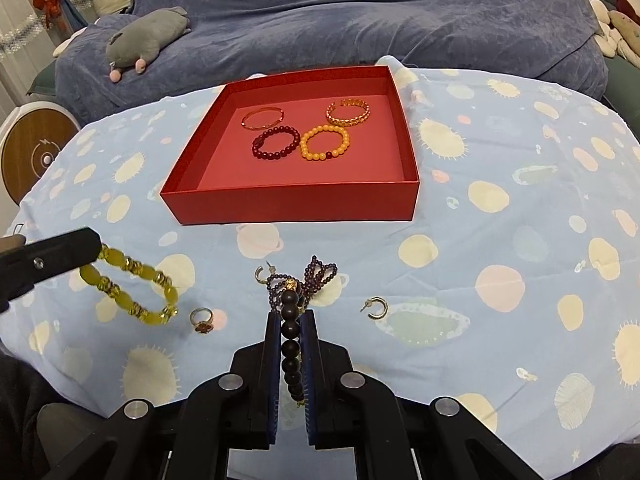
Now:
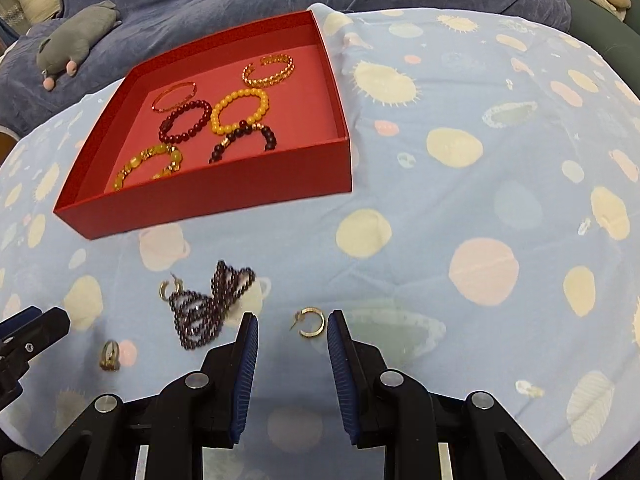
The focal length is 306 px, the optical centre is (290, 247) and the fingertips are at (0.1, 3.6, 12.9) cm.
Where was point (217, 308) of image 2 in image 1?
[307, 291]
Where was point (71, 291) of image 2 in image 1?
[161, 264]
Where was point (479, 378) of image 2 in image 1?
[490, 360]
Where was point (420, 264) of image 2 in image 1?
[456, 277]
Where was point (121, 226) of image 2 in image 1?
[219, 218]
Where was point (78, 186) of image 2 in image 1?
[179, 178]
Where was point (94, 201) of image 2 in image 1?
[196, 194]
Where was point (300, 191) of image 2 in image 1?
[374, 214]
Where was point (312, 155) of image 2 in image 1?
[385, 190]
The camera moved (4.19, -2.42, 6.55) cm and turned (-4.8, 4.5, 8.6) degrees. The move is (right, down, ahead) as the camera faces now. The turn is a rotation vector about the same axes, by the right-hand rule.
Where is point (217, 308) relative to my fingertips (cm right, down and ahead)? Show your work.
In image 1: (307, 291)
Lens distortion: small
Corrected for the turn = (307, 291) rotated by (4.8, -4.5, -8.6) degrees = (287, 264)
Disparity in x = 287 - 217 = 70 px
Pixels from centre = 287 - 290 = -3 px
Depth = (focal length * move right - pixels from centre * move ahead) / disparity = (306 * 4.19 - (-3) * 6.55) / 70 = (1282.14 - (-19.65)) / 70 = 1301.79 / 70 = 18.6 cm
Right of the camera ~ -4.6 cm
Down from the camera ~ 3.8 cm
From the fingertips = (right, down, depth) - fingertips = (-4.6, 3.8, 18.6) - (0.1, 3.6, 12.9) = (-4.7, 0.2, 5.7) cm
Is that point where the fingertips would close? no
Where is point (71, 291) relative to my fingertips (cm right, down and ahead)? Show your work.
In image 1: (161, 264)
Lens distortion: too large to triangulate
Depth by eye ~ 22.1 cm
Right of the camera ~ -19.7 cm
Down from the camera ~ 3.9 cm
From the fingertips = (right, down, depth) - fingertips = (-19.7, 3.9, 22.1) - (0.1, 3.6, 12.9) = (-19.8, 0.3, 9.2) cm
Is that point where the fingertips would close? no
